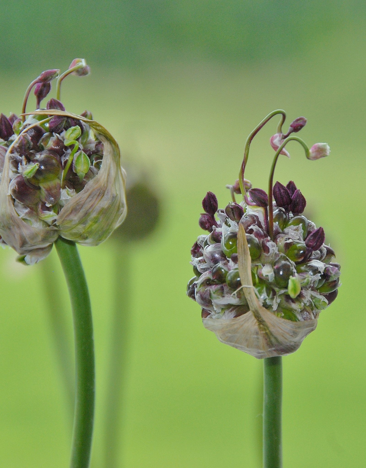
The real-world distance between the point at [253, 249] and the translucent papery sheath at [257, 320] is approximately 1.3 cm.
The translucent papery sheath at [257, 320] sits 12.4 cm from the camera.
Along the camera's viewing axis, the second allium flower head at [264, 262] is 12.8 cm out.
The camera's distance to the point at [253, 249] comes out to 12.5 cm.
A straight line from the point at [77, 309] to the second allium flower head at [264, 262] would be 4.3 cm long.
Seen from the camera, the point at [308, 294] lies at a depth of 12.8 cm.
The camera's distance to the point at [77, 309] comes out to 14.3 cm.
